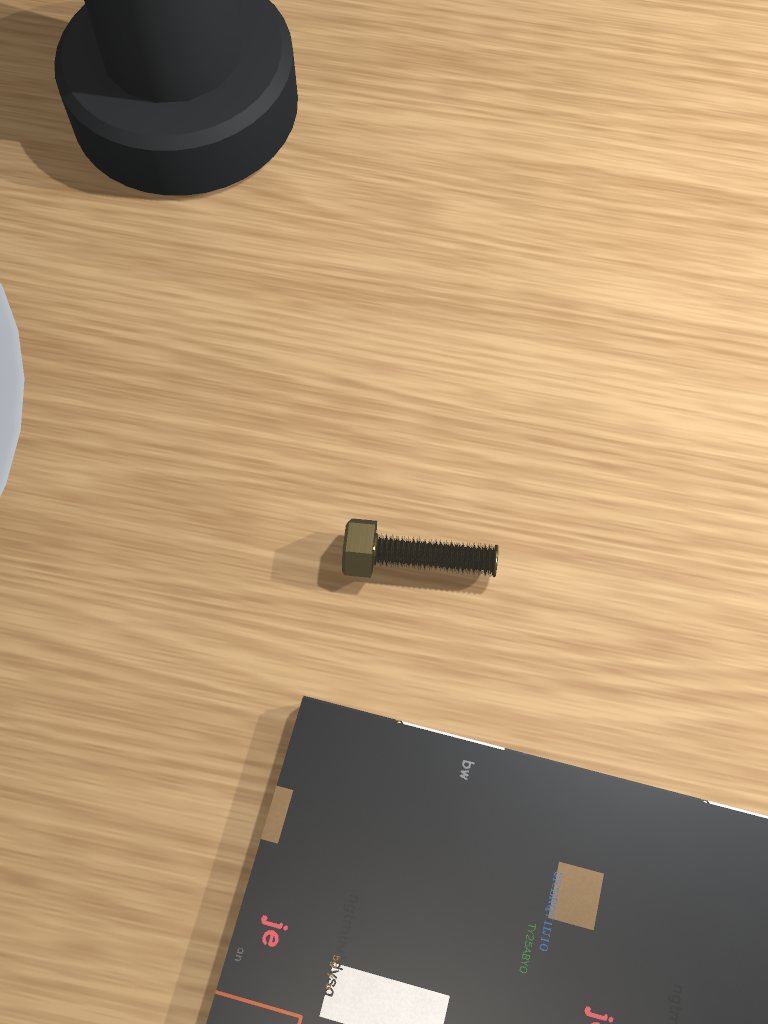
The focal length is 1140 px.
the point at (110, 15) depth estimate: 41.1 cm.
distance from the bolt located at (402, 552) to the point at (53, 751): 13.5 cm.
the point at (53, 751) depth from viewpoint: 38.3 cm.
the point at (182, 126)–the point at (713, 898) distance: 33.6 cm.
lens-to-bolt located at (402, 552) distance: 39.5 cm.
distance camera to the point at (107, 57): 43.9 cm.
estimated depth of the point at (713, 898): 35.4 cm.
